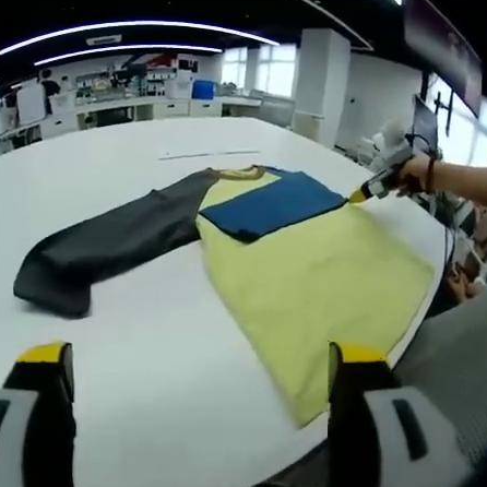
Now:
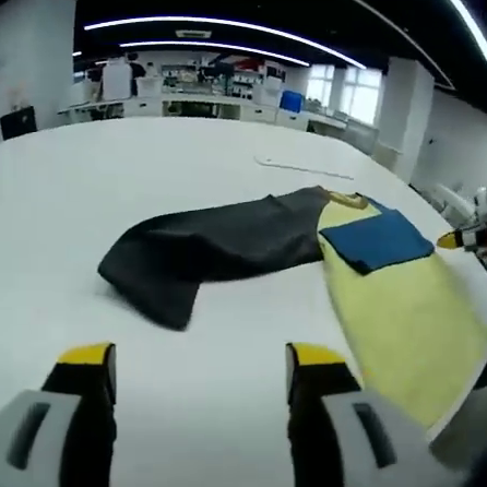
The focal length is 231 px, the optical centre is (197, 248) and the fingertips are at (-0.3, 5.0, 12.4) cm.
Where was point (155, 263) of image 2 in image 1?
[53, 276]
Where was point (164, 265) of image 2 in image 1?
[60, 277]
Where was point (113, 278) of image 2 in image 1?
[25, 294]
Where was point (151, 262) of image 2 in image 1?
[52, 274]
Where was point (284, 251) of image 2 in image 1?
[158, 240]
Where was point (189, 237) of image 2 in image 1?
[72, 247]
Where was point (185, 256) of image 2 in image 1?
[70, 264]
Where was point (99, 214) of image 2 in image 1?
[16, 241]
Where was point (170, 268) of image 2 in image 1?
[64, 277]
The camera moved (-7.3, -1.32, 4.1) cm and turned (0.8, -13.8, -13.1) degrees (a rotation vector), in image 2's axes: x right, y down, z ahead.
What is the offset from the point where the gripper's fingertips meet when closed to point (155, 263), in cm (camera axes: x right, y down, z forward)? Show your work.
Same point in image 1: (53, 276)
Lens distortion: too large to triangulate
Depth ~ 21.6 cm
Right of the camera = (x - centre x) * depth / focal length = (155 - 197) * 21.6 / 231 = -3.9 cm
Down from the camera = (y - centre y) * depth / focal length = (263 - 248) * 21.6 / 231 = 1.4 cm
From the fingertips = (right, down, depth) - fingertips = (-3.9, 1.4, 21.6) - (-0.3, 5.0, 12.4) = (-3.6, -3.6, 9.2) cm
Between the fingers? no
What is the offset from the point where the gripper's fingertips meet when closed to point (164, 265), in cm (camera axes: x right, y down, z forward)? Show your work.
Same point in image 1: (60, 277)
Lens distortion: too large to triangulate
Depth ~ 21.6 cm
Right of the camera = (x - centre x) * depth / focal length = (164 - 197) * 21.6 / 231 = -3.1 cm
Down from the camera = (y - centre y) * depth / focal length = (265 - 248) * 21.6 / 231 = 1.6 cm
From the fingertips = (right, down, depth) - fingertips = (-3.1, 1.6, 21.6) - (-0.3, 5.0, 12.4) = (-2.8, -3.4, 9.2) cm
Between the fingers? no
